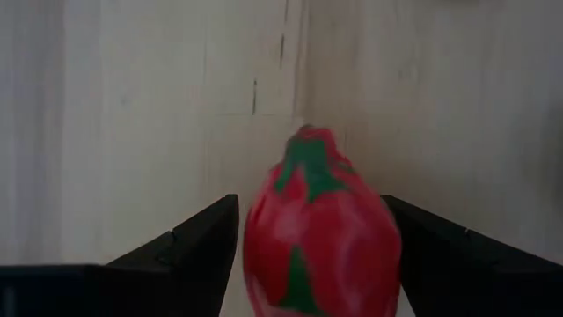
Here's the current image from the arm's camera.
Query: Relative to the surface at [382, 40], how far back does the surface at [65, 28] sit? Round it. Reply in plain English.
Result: 0.02 metres behind.
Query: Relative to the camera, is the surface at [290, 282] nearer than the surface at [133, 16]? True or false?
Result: true
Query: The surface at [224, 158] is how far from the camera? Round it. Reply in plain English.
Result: Roughly 0.12 metres from the viewpoint.
